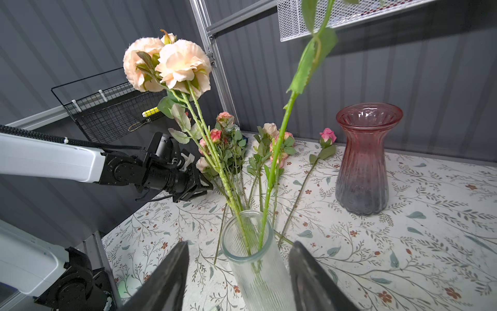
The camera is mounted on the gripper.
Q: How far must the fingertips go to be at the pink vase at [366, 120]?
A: 37.6 cm.
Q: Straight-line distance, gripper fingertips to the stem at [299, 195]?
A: 42.6 cm.
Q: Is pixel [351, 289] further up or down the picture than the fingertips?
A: Down.
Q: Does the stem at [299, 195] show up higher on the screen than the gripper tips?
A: Yes.
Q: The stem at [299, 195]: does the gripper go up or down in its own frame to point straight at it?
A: Down.
